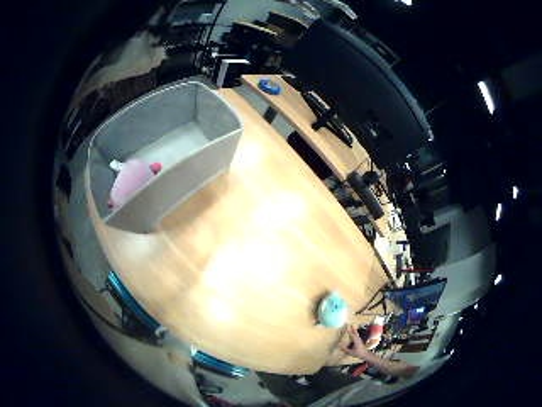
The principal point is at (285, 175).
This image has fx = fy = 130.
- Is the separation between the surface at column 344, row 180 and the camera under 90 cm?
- Yes
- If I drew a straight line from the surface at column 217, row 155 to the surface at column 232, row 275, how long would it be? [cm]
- 29.7 cm
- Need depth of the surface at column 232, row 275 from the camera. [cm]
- 27.2 cm
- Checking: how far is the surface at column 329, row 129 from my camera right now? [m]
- 0.664 m
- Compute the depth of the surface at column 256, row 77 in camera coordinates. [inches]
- 21.8 in
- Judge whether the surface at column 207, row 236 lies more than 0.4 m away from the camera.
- No
